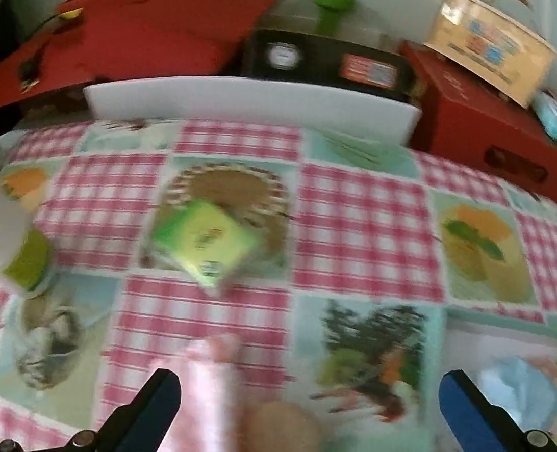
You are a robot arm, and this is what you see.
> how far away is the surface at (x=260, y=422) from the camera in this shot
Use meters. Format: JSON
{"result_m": 0.144}
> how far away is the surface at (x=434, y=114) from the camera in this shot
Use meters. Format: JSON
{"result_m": 0.356}
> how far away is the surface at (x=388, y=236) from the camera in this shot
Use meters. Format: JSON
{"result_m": 0.243}
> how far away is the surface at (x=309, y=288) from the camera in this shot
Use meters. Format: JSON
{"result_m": 0.212}
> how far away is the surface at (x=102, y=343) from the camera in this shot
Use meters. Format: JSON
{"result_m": 0.179}
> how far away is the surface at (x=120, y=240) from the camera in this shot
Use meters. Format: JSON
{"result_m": 0.227}
